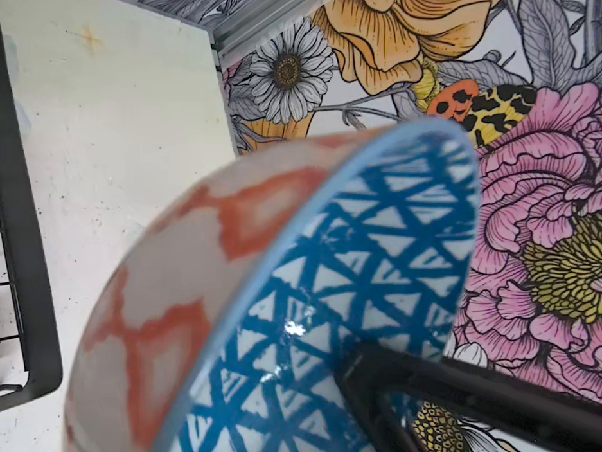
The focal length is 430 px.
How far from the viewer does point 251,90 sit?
0.655m

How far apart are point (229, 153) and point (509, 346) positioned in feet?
1.202

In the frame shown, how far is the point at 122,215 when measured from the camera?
39.1 cm

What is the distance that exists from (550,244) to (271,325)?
0.443 m

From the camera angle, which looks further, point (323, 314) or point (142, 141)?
point (142, 141)

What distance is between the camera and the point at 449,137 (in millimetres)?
89

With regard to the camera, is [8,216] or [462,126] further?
[462,126]

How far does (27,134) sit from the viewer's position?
1.051 ft

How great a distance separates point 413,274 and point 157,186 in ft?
1.179

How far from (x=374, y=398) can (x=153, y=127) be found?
0.393 m

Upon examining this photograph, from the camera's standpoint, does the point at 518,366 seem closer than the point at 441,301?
No

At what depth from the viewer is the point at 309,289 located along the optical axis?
5.34 inches

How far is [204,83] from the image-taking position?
554 mm

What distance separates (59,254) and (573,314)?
0.486m

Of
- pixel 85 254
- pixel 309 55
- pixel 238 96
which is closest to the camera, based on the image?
pixel 85 254

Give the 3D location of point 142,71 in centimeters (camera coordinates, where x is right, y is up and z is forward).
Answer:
(-17.2, 15.8, 45.8)

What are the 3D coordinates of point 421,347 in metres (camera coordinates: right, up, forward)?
(0.033, -0.034, 0.142)

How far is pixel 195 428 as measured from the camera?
0.122 m

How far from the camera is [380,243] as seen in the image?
12.7 centimetres

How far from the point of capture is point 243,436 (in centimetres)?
13.3

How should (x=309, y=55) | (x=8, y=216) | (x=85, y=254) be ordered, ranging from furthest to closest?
(x=309, y=55) > (x=85, y=254) > (x=8, y=216)

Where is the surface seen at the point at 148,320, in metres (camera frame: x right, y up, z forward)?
(-0.021, -0.012, 0.056)

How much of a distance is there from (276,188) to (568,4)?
1.716ft
